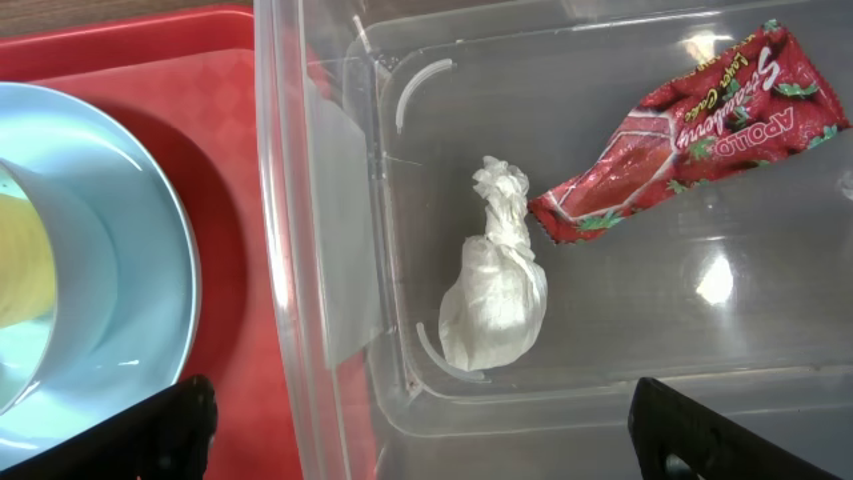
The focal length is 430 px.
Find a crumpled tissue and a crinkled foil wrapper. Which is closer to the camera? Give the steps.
Crumpled tissue: pixel (493, 300), depth ≈ 16.2 cm
Crinkled foil wrapper: pixel (680, 127), depth ≈ 18.2 cm
Comparison: 16.2 < 18.2
Closer to the camera: crumpled tissue
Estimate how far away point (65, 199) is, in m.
0.189
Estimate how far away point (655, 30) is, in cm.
19.8
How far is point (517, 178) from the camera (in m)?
0.179
